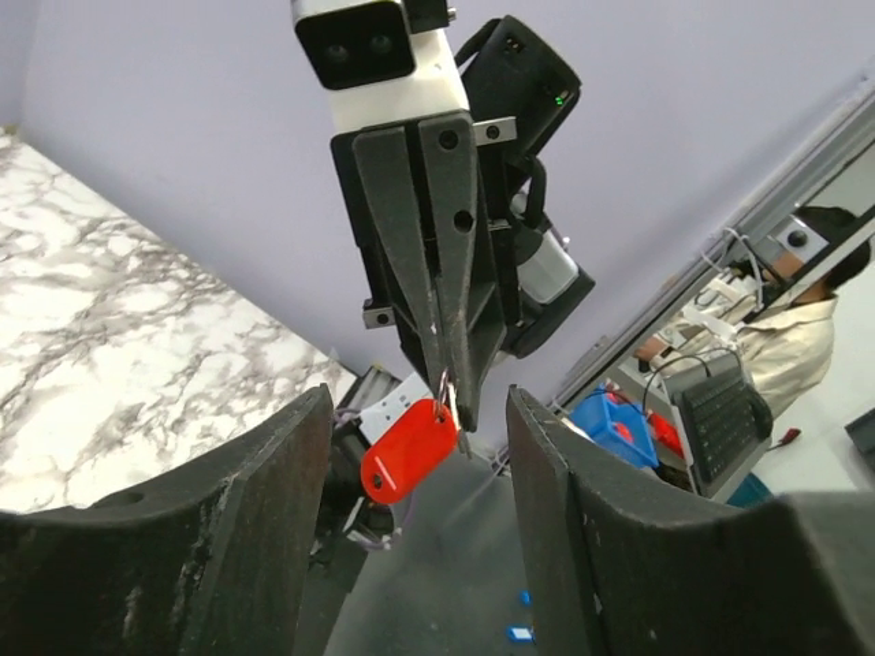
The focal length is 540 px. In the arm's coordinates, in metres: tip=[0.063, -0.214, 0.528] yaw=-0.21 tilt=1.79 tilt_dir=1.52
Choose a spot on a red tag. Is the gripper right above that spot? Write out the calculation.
Red tag: at (417, 443)
Going straight down, the gripper lands: below the picture
Gap right in the picture ≈ 0.018 m
Gap up in the picture ≈ 0.019 m
Picture right, in the arm's axes = (cos(yaw), sin(yaw)) = (cos(-0.21), sin(-0.21)) = (0.978, -0.208)
Picture up, in the arm's axes = (-sin(yaw), cos(yaw)) = (0.208, 0.978)
Move = gap right × picture right + gap up × picture up = 0.018 × (0.978, -0.208) + 0.019 × (0.208, 0.978) = (0.022, 0.015) m
New position = tip + move = (0.063, -0.214) + (0.022, 0.015) = (0.085, -0.199) m
Distance to move = √(0.022² + 0.015²) = 0.027 m
Lined up (within 0.02 m)? 0.027 ≥ 0.02, so no
